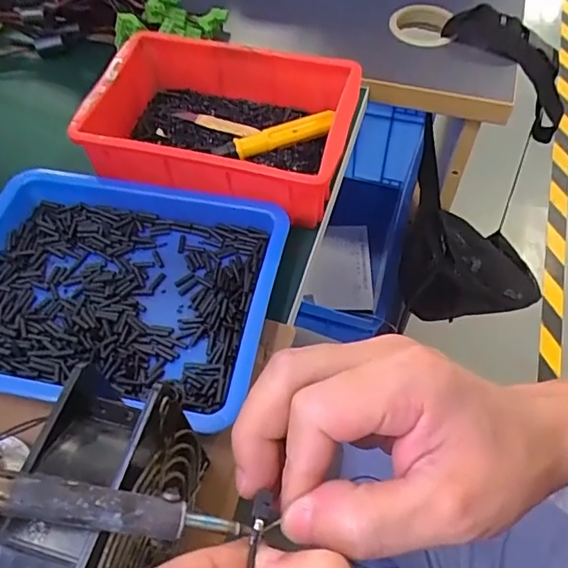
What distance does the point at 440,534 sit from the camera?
188 mm

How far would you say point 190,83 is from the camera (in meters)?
0.473

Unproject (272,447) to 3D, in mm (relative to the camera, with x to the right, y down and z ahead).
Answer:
(-4, 64, 209)

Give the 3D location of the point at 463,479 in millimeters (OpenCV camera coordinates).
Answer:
(65, 71, 194)

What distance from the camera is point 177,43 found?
443mm

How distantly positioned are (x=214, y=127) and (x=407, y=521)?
358 mm

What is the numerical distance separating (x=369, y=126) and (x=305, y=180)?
2.838ft

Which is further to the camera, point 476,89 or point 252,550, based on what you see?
point 476,89

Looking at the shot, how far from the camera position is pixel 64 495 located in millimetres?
174

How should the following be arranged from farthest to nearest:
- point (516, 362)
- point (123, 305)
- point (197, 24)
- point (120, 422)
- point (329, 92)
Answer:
point (516, 362), point (197, 24), point (329, 92), point (123, 305), point (120, 422)

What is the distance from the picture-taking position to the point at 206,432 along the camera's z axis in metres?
0.299

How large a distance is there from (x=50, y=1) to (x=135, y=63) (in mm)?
158

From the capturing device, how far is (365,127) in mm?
1169

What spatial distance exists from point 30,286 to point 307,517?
0.895ft

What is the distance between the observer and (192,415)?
30.6cm

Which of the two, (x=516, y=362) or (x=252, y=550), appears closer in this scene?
(x=252, y=550)

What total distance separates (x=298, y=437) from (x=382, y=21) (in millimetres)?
626

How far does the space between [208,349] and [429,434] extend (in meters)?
0.184

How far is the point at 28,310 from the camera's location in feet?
1.192

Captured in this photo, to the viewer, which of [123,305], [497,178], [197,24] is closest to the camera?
[123,305]

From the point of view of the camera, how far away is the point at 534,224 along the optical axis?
1.403 metres

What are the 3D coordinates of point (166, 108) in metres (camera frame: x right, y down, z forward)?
(-0.103, -0.152, 0.466)

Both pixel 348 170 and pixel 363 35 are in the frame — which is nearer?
pixel 363 35
